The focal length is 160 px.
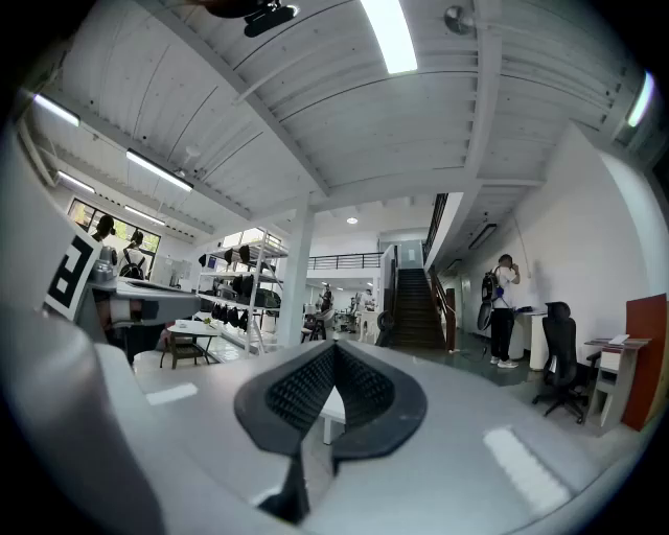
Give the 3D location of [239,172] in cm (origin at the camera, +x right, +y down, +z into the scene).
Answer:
(-149.4, -139.2, 195.7)

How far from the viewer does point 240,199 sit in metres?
2.591

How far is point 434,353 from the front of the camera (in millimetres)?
2484

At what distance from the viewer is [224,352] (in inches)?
79.95

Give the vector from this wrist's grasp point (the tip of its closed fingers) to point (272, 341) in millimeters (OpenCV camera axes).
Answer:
(-890, 986, 1812)

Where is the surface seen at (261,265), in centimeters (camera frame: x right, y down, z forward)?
(-101.1, 1.7, 195.5)

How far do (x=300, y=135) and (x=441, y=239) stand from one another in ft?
10.976

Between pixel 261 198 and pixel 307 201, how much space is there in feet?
3.130

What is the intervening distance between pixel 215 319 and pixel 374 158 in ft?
9.889

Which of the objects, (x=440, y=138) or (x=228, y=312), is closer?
(x=440, y=138)

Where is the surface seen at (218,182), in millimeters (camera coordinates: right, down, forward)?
(-2030, -1401, 2113)

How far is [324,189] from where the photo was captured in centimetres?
215.0

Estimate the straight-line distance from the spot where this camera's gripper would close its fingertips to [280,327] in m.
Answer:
2.145

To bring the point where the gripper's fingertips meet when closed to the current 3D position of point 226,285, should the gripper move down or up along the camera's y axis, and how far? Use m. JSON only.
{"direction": "down", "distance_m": 0.298}

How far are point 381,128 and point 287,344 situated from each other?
2.715 metres

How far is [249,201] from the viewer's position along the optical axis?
2.661 metres

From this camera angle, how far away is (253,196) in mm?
2542

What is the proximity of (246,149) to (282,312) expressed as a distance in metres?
2.198

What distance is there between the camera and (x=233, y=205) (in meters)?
2.676

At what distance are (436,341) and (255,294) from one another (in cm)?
363.7

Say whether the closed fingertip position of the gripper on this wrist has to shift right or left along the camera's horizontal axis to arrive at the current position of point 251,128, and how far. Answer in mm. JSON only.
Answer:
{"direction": "left", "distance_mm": 962}

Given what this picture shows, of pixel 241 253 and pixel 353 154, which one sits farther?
pixel 241 253

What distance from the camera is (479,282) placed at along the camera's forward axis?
311.4cm

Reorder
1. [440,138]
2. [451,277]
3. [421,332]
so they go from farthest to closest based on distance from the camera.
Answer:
1. [451,277]
2. [421,332]
3. [440,138]

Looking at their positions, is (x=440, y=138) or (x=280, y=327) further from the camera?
(x=280, y=327)

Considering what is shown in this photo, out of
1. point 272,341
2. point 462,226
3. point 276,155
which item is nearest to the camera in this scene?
point 276,155

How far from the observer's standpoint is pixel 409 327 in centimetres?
348.4
